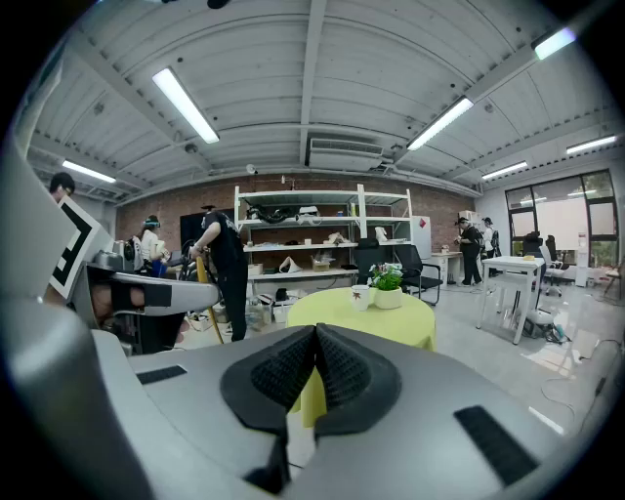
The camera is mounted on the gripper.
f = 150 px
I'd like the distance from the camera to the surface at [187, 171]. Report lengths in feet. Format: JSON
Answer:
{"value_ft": 9.0}
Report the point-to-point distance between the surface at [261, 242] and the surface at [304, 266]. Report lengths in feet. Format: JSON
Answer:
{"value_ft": 3.3}
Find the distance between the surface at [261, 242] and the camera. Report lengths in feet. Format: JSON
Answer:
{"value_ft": 9.6}
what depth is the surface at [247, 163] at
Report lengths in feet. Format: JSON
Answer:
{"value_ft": 10.0}
